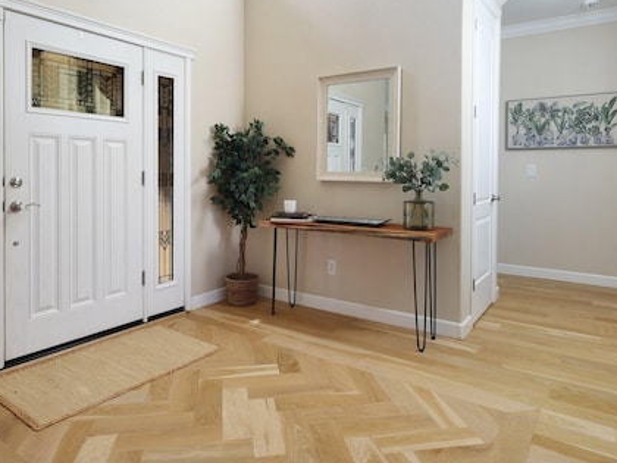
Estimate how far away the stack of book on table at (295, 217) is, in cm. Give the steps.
Endpoints: (270, 217), (314, 217)
Actual size: about 33.2 cm
Size in pixels = 314 - 270 = 44 px
Focal length: about 460 px
Distance from the camera = focal length * actual size / size in pixels = 460 * 33.2 / 44 = 347.1 cm
